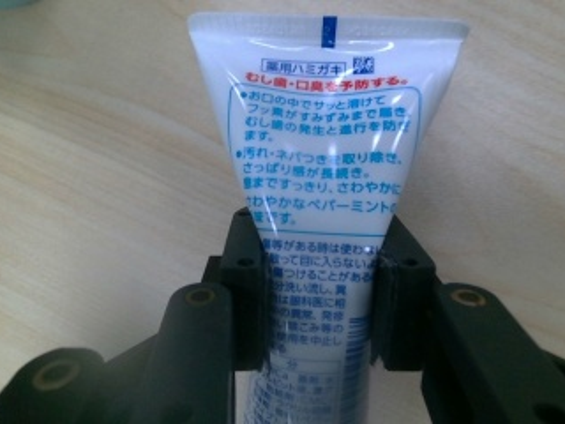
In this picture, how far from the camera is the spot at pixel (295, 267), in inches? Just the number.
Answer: 3.2
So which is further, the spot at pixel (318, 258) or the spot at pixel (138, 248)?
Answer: spot at pixel (138, 248)
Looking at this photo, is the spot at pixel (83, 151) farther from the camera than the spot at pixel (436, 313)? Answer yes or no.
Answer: yes
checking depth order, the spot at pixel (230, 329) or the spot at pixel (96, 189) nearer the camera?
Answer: spot at pixel (230, 329)
